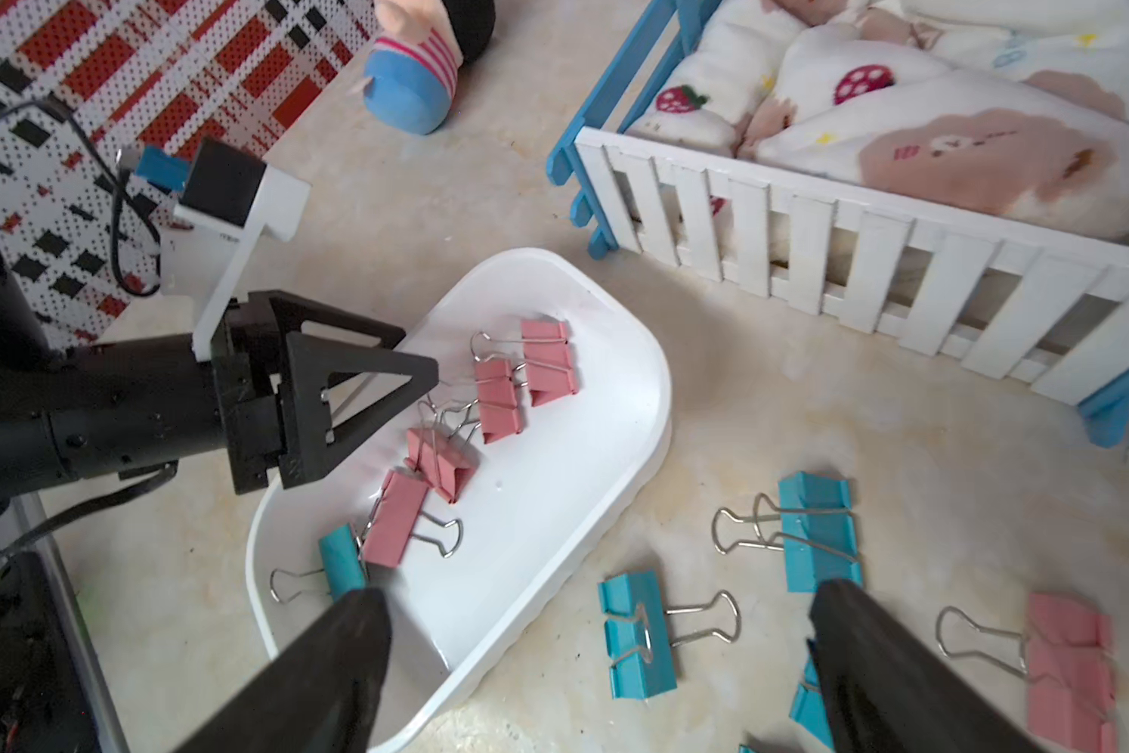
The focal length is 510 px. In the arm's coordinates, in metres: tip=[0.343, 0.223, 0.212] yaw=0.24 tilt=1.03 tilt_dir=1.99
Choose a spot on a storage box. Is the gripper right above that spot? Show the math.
Storage box: pixel (555, 516)
Going straight down, the gripper lands at: (707, 650)
Error right in the image ≈ -0.083 m
Error up in the image ≈ 0.066 m
Image right, in the arm's axes = (cos(yaw), sin(yaw)) = (cos(0.24), sin(0.24)) = (0.971, 0.238)
Image up, in the arm's axes = (-sin(yaw), cos(yaw)) = (-0.238, 0.971)
Move = error right · image right + error up · image up = -0.083 · (0.971, 0.238) + 0.066 · (-0.238, 0.971) = (-0.096, 0.044) m
New position = tip + move = (0.343, 0.223) + (-0.096, 0.044) = (0.247, 0.267) m
Length of the move = √((-0.096)² + 0.044²) = 0.106 m
Lined up (within 0.02 m)? 0.106 ≥ 0.02, so no
